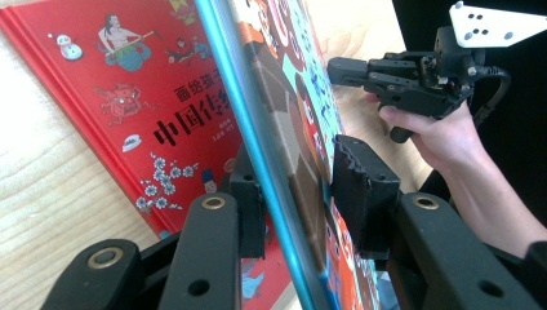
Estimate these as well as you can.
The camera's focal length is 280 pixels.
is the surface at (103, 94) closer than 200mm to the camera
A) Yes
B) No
A

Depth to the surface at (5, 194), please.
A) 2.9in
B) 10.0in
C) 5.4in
C

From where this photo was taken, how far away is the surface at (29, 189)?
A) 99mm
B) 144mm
B

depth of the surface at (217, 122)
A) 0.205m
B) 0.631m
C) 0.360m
A

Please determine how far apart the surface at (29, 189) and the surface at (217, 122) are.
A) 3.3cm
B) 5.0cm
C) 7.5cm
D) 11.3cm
D

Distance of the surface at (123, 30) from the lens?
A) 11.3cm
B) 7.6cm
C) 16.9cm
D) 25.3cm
C

